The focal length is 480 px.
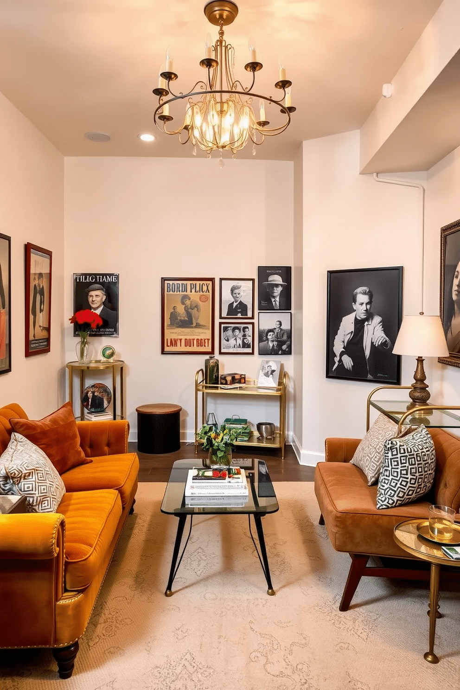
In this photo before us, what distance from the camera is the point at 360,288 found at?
4.41 metres

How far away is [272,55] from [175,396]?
352 cm

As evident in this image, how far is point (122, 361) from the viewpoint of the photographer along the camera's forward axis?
541 cm

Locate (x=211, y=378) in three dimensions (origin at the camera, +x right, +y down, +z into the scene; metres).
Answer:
(-0.20, 0.36, 5.21)

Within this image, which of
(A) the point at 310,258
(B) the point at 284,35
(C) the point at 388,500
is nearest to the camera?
(C) the point at 388,500

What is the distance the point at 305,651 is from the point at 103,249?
174 inches

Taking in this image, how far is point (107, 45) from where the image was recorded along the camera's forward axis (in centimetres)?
308

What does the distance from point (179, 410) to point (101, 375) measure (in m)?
1.00

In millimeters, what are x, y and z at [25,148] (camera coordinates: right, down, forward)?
(-1791, -1726, 4223)

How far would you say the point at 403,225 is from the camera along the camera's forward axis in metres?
4.28

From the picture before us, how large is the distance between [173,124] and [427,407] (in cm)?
330

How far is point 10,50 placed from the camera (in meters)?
3.13

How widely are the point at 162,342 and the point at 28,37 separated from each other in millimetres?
3118

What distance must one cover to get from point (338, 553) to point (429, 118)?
9.37 feet

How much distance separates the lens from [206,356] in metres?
5.46

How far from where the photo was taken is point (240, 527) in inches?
131

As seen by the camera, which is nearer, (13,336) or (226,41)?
(226,41)

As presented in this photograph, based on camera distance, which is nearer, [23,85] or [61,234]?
[23,85]

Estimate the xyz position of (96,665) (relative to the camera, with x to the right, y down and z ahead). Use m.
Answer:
(-0.55, 1.33, 2.00)

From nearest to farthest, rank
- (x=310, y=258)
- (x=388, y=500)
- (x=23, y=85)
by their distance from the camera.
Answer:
1. (x=388, y=500)
2. (x=23, y=85)
3. (x=310, y=258)

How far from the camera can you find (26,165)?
4.24 meters

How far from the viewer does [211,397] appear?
5480mm

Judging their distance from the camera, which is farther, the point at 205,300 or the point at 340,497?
the point at 205,300
